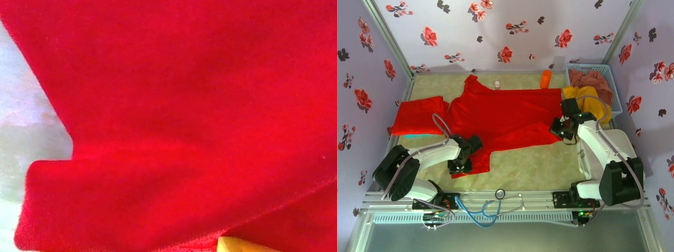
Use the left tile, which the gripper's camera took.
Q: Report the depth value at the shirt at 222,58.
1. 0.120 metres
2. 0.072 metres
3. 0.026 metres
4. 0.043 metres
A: 2
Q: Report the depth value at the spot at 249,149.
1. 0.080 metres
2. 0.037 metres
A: 1
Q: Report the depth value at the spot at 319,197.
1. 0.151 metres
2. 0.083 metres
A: 2
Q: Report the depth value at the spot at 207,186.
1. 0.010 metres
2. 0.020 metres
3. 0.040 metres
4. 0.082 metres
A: 4
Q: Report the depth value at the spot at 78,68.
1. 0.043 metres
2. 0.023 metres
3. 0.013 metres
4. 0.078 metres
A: 4
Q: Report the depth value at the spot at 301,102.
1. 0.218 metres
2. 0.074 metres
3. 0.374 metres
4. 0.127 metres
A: 2
